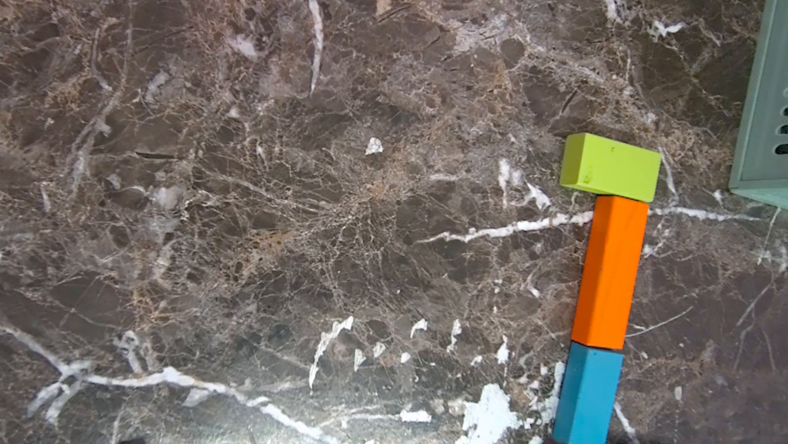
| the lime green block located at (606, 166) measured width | 31 mm |
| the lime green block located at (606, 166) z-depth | 251 mm |
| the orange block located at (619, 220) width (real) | 33 mm |
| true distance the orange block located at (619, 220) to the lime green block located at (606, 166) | 33 mm |
